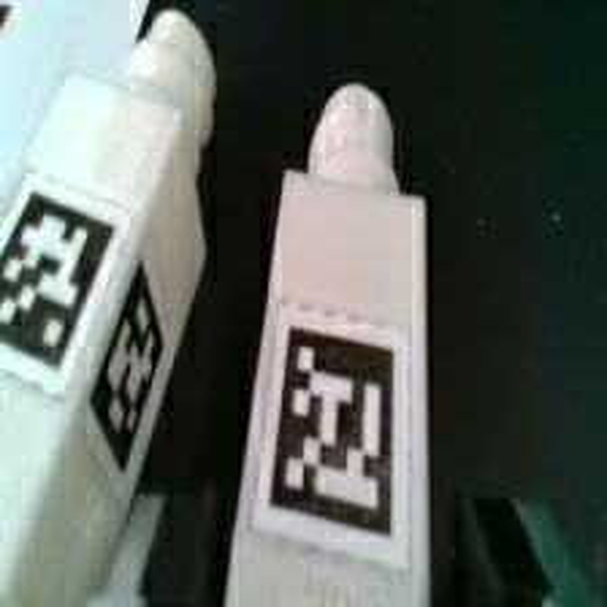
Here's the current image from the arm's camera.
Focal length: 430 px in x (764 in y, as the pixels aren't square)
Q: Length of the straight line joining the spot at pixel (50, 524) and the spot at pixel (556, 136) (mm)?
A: 146 millimeters
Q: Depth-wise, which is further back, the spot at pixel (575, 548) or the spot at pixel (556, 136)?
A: The spot at pixel (556, 136)
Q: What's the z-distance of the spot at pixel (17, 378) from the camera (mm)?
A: 69 millimeters
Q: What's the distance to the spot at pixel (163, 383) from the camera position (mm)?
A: 96 millimeters
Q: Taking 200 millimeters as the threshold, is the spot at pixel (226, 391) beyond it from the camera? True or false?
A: False
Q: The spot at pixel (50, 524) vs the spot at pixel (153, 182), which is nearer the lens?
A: The spot at pixel (50, 524)
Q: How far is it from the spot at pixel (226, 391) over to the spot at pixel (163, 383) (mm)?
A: 15 millimeters
